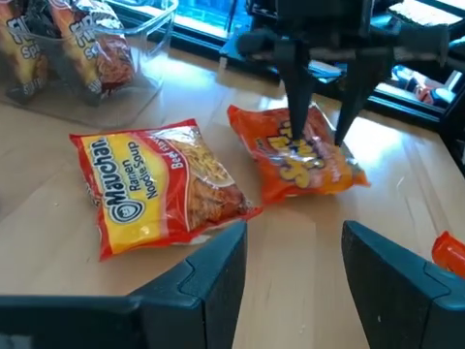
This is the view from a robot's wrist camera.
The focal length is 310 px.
To face the orange packet @ (x=456, y=257) head-on, the arm should shift in its camera frame down.
The TCP must translate sideways to align with the red-and-yellow packet @ (x=166, y=193), by 0.085 meters left.
The gripper's remaining advance to be level with the orange packet @ (x=456, y=257) is 0.083 meters.
Compared with the jaws, the orange packet @ (x=456, y=257) is off to the right.
The axial distance from the jaws to the red-and-yellow packet @ (x=166, y=193) is 0.122 meters.
